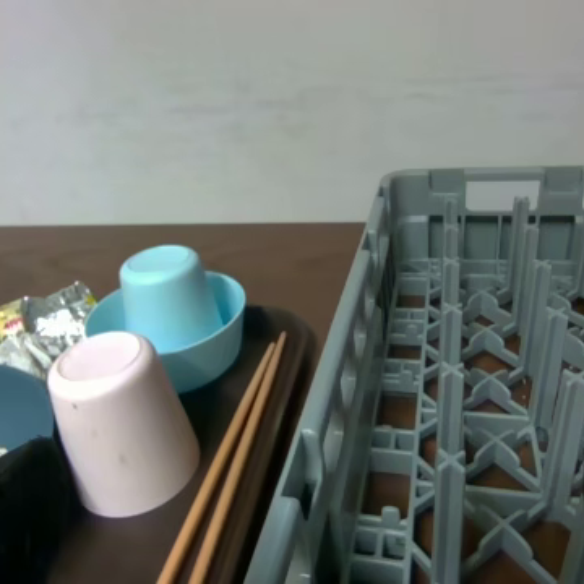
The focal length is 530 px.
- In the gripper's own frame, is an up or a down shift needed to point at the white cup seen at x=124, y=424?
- Down.
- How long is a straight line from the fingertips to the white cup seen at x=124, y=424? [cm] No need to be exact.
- About 20 centimeters.
